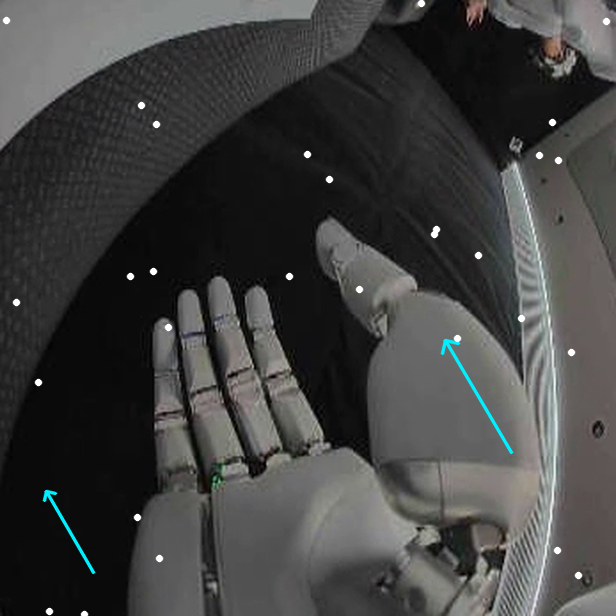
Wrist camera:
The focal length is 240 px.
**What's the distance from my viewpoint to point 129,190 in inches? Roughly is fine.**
Close to 8 in.

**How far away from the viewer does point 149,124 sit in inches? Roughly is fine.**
Close to 7 in.

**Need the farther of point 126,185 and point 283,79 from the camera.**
I'd go with point 283,79.

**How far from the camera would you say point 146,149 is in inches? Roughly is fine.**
7 in or so.

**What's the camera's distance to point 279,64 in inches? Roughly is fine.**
About 12 in from the camera.

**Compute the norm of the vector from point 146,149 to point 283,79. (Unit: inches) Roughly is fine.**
I get 11 in.

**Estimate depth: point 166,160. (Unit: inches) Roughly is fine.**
Close to 9 in.

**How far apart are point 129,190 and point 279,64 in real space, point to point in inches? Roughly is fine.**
Estimated: 11 in.

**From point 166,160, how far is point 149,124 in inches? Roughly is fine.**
2 in or so.

